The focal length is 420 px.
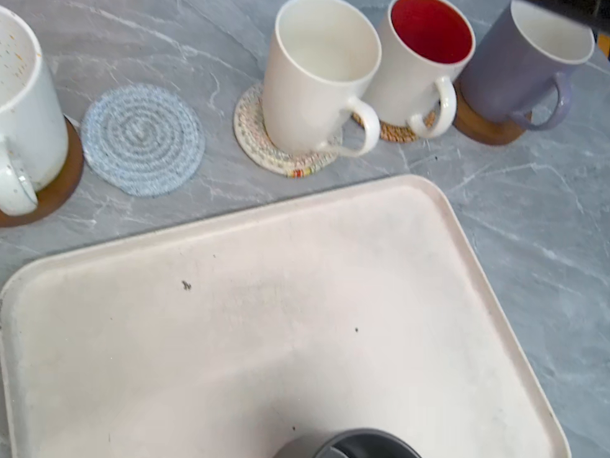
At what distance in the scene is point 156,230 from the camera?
333 millimetres

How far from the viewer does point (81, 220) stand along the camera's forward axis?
31.9 centimetres

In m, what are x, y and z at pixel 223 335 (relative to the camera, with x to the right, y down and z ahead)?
(-0.063, 0.076, 0.310)

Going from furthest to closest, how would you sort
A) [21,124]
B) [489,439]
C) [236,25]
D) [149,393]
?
1. [236,25]
2. [489,439]
3. [149,393]
4. [21,124]

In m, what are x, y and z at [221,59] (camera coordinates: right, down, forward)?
(-0.087, -0.159, 0.428)

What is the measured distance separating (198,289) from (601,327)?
377 mm

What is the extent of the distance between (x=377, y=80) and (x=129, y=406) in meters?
0.34

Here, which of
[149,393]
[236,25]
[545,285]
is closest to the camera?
[149,393]

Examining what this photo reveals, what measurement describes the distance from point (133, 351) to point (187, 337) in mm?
39

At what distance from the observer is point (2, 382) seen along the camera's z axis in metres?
0.25

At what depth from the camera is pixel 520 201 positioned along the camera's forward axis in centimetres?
45.6

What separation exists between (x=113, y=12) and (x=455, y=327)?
0.43 meters

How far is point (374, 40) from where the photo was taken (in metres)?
0.34

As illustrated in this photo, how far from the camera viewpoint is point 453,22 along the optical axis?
416 mm

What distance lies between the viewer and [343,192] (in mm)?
383

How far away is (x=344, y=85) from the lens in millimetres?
305

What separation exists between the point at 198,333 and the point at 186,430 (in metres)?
0.06

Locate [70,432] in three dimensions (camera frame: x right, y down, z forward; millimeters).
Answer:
(-155, 125, 255)

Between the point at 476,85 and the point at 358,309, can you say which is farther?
the point at 476,85

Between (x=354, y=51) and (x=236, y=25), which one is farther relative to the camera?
(x=236, y=25)

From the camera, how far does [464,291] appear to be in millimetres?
385

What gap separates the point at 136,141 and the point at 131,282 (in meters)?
0.12

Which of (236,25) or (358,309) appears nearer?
(358,309)
